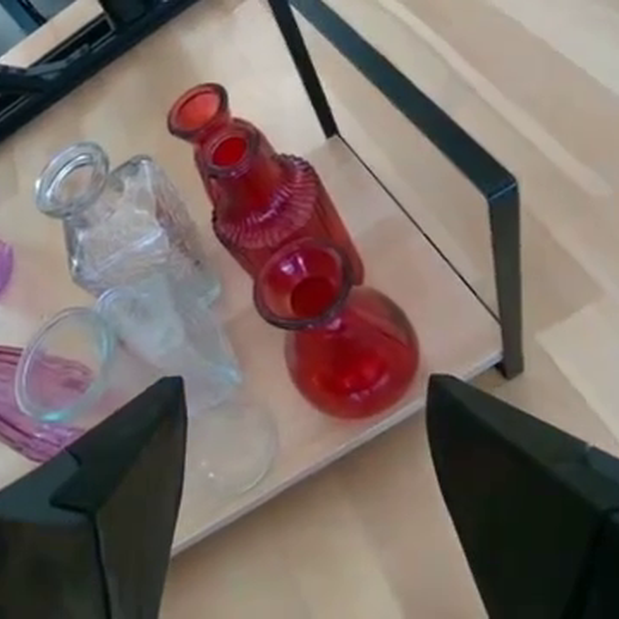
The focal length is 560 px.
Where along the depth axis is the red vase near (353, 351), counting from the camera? 26.6 centimetres
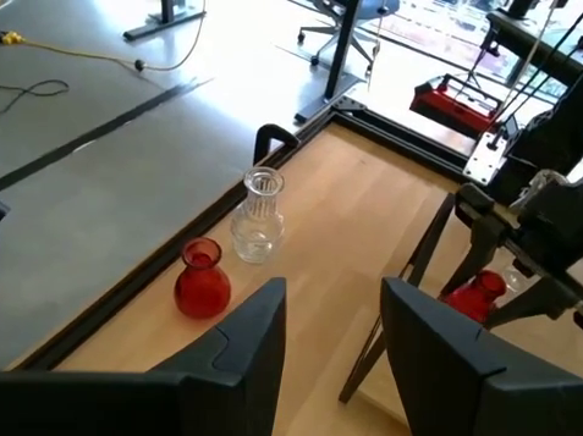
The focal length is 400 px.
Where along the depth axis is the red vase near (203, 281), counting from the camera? 45.3 centimetres
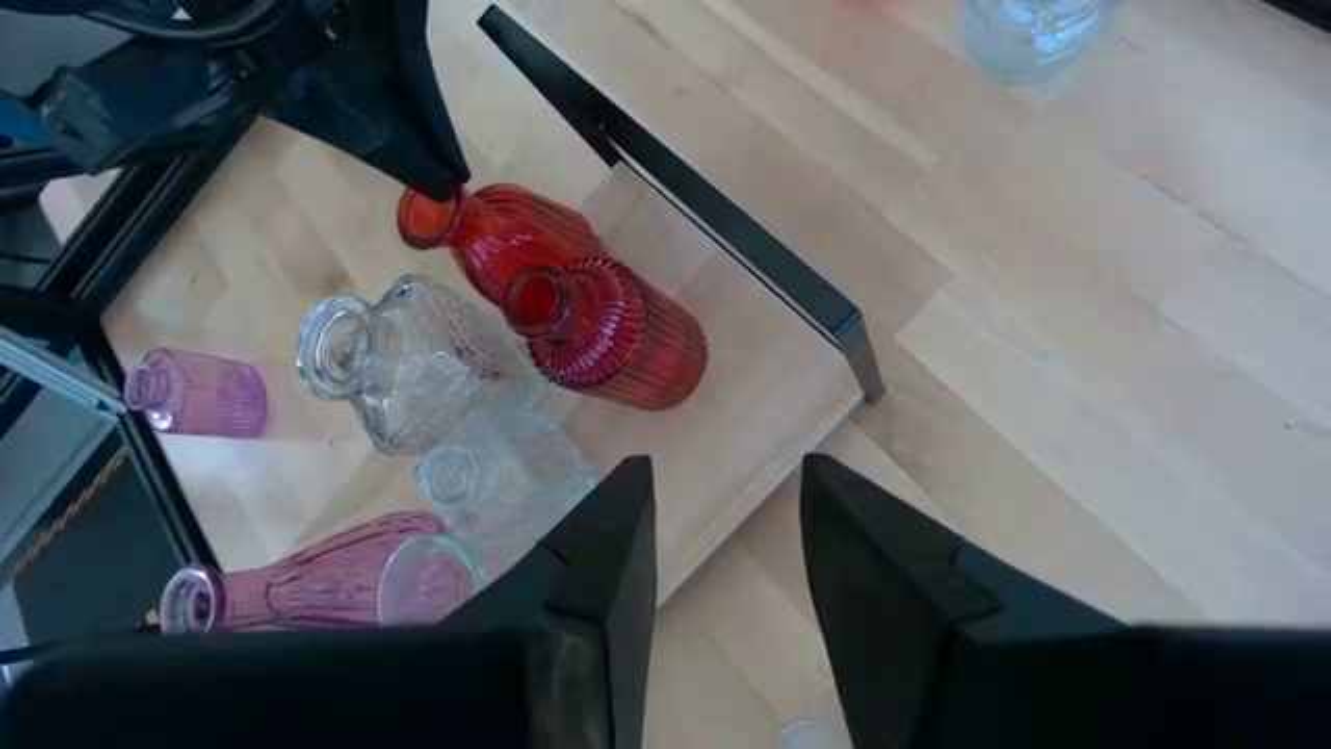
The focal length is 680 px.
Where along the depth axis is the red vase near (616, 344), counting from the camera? 27.4 centimetres
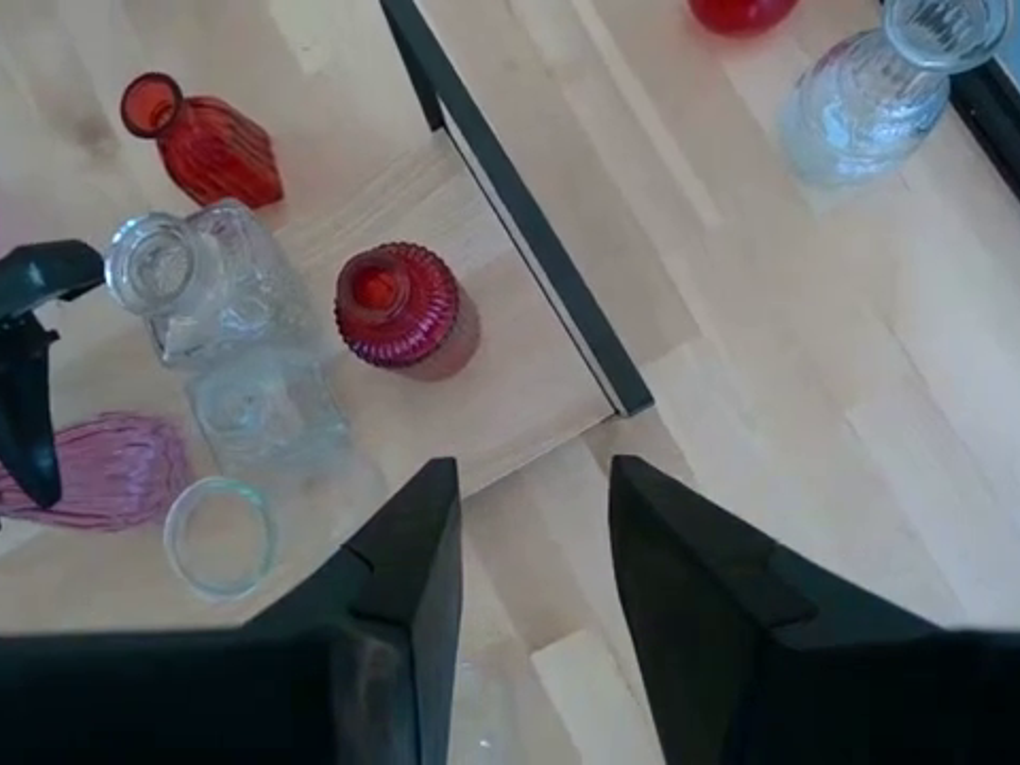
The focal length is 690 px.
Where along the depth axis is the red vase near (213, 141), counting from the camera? 40.6 centimetres
